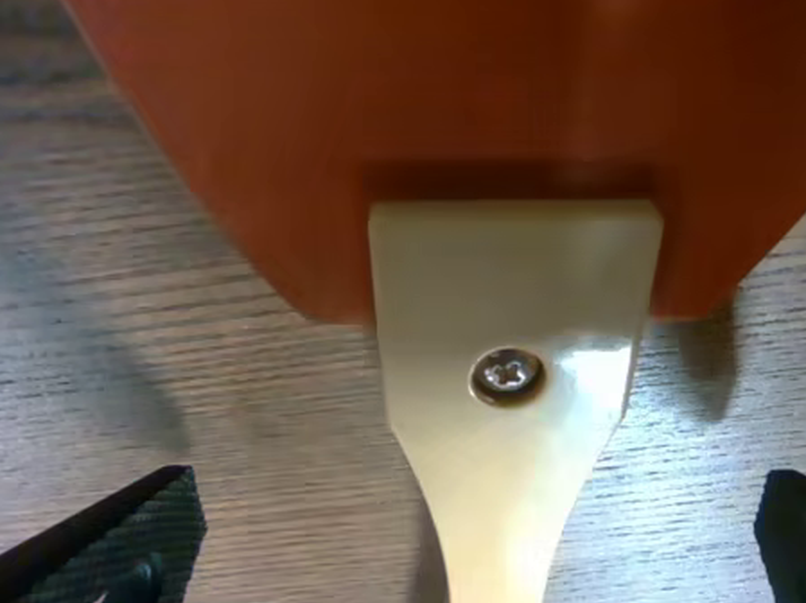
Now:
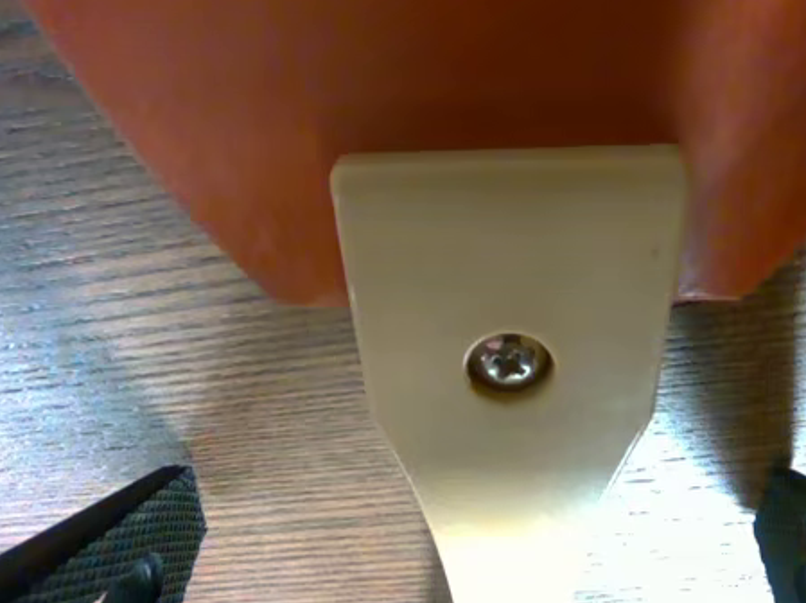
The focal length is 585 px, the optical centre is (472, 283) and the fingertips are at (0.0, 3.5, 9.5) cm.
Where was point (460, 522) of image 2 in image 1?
[459, 511]
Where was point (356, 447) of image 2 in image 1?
[359, 443]
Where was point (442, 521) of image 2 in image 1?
[444, 511]
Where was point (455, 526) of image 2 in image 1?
[454, 515]
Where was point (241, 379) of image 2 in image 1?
[255, 383]
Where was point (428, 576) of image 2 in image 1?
[416, 557]
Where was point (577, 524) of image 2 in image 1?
[558, 511]
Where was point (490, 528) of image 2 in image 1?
[485, 515]
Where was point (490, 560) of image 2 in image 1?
[483, 542]
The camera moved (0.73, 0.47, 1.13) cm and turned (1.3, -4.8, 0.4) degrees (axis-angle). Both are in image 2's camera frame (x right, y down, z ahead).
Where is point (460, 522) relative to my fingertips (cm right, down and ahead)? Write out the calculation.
Match in image 1: (459, 511)
Lens distortion: small
With the camera's turn undone = (459, 511) rotated by (-1.3, 4.8, -0.4) degrees = (510, 527)
Shift in x = 510 - 460 = 50 px
Pixels from centre = 510 - 472 = 38 px
Depth = (focal length * move right - pixels from centre * move ahead) / shift = (585 * 0.73 - 38 * 1.13) / 50 = (427.05 - 42.94) / 50 = 384.11 / 50 = 7.7 cm
Right of the camera = (x - centre x) * depth / focal length = (460 - 472) * 7.7 / 585 = -0.2 cm
Down from the camera = (y - centre y) * depth / focal length = (522 - 283) * 7.7 / 585 = 3.1 cm
From the fingertips = (right, down, depth) - fingertips = (-0.2, 3.1, 7.7) - (0.0, 3.5, 9.5) = (-0.2, -0.4, -1.8) cm
If I closed now, would that point be between the fingertips? maybe
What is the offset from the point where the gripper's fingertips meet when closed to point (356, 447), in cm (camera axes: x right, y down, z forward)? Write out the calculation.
Match in image 1: (359, 443)
Lens distortion: small
With the camera's turn undone = (359, 443) rotated by (-1.3, 4.8, -0.4) degrees = (410, 456)
Shift in x = 410 - 356 = 54 px
Pixels from centre = 410 - 472 = -62 px
Depth = (focal length * move right - pixels from centre * move ahead) / shift = (585 * 0.73 - (-62) * 1.13) / 54 = (427.05 - (-70.06)) / 54 = 497.11 / 54 = 9.2 cm
Right of the camera = (x - centre x) * depth / focal length = (356 - 472) * 9.2 / 585 = -1.8 cm
Down from the camera = (y - centre y) * depth / focal length = (447 - 283) * 9.2 / 585 = 2.6 cm
From the fingertips = (right, down, depth) - fingertips = (-1.8, 2.6, 9.2) - (0.0, 3.5, 9.5) = (-1.8, -0.9, -0.3) cm
If I closed now, would that point be between the fingertips? yes
